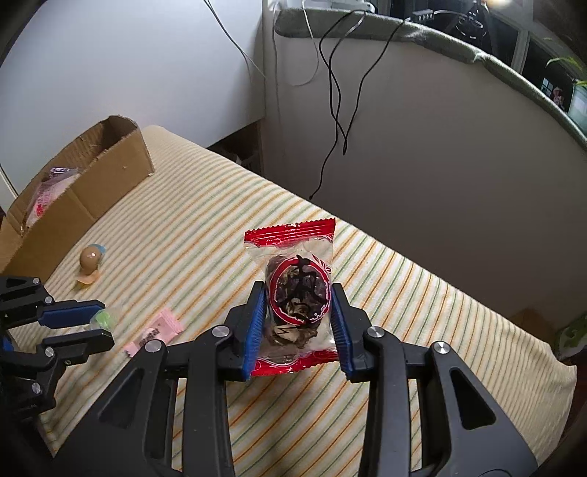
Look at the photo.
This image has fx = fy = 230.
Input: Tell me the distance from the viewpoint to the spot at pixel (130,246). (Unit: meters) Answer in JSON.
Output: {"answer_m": 0.168}
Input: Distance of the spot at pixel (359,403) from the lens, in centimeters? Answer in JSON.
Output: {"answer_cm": 10.5}
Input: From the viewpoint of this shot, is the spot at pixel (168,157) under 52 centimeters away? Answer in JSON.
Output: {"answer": true}
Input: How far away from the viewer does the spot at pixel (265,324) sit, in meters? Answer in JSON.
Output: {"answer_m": 0.102}
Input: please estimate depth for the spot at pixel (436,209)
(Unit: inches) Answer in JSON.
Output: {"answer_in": 16.4}
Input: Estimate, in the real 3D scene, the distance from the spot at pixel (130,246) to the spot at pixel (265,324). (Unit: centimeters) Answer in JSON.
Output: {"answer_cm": 15.7}
